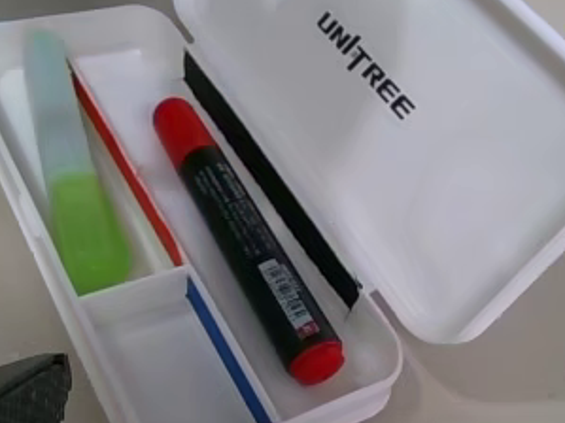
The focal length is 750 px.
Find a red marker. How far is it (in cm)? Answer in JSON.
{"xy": [307, 344], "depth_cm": 21.8}
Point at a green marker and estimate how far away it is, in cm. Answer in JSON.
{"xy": [93, 250], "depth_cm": 22.9}
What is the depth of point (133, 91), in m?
0.302
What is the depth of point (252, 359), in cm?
23.9
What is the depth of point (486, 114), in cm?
22.2
